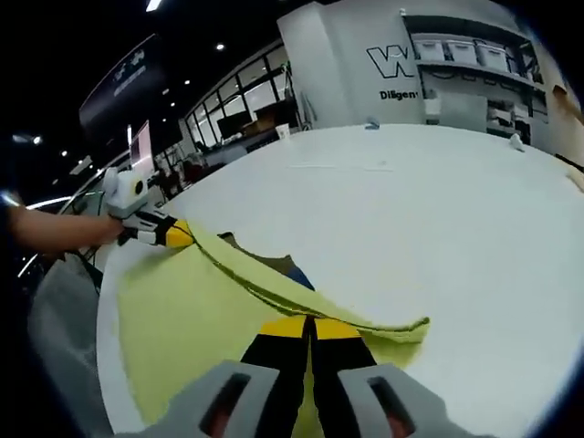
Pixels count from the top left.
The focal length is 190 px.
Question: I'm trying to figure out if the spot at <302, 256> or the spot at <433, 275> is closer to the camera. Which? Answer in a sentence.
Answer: It looks like the spot at <433, 275> is nearer.

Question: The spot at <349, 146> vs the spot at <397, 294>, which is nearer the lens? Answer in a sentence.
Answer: I'd say the spot at <397, 294>.

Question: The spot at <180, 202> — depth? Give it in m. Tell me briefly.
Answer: About 0.565 m from the camera.

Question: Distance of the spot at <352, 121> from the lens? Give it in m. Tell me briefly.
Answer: 2.190 m from the camera.

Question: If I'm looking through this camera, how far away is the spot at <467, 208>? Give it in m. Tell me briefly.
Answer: 0.179 m or so.

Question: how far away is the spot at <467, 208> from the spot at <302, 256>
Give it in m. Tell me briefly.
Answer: Around 0.219 m.

